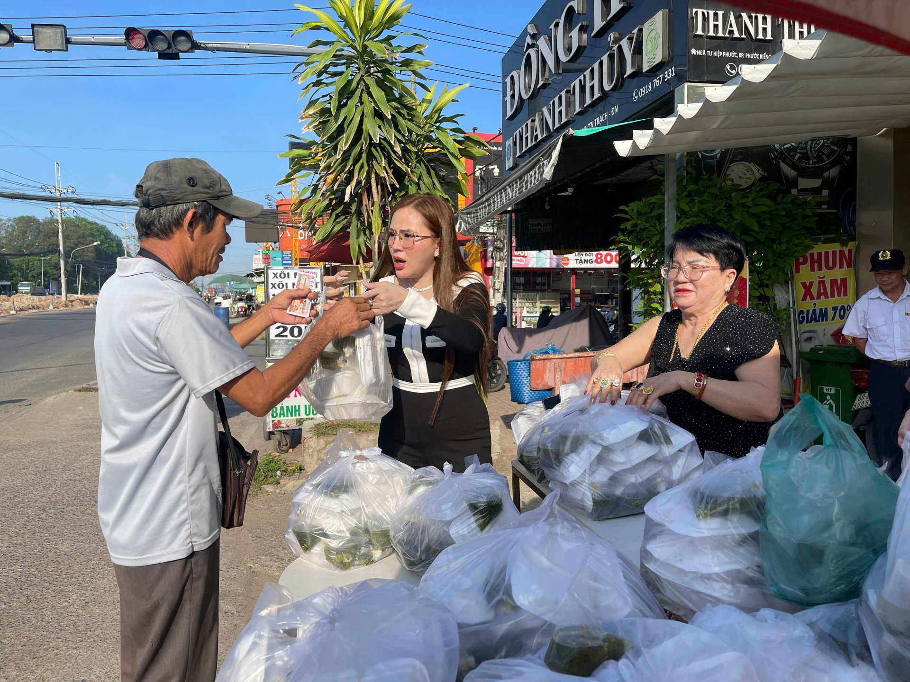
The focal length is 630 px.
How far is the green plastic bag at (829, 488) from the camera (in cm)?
101.0
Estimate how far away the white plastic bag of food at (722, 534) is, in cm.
119.9
